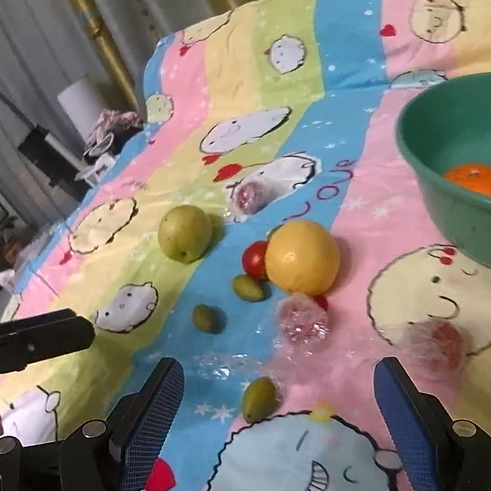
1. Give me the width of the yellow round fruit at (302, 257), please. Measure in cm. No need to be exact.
I'd estimate 5 cm.
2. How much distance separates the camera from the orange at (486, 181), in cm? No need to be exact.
Roughly 19 cm from the viewpoint.
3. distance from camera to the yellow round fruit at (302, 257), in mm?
I'd estimate 220 mm.
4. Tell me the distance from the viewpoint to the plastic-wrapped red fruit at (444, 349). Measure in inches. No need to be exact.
The depth is 6 in.
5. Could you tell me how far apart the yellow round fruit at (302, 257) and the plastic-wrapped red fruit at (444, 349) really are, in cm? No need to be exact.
~11 cm
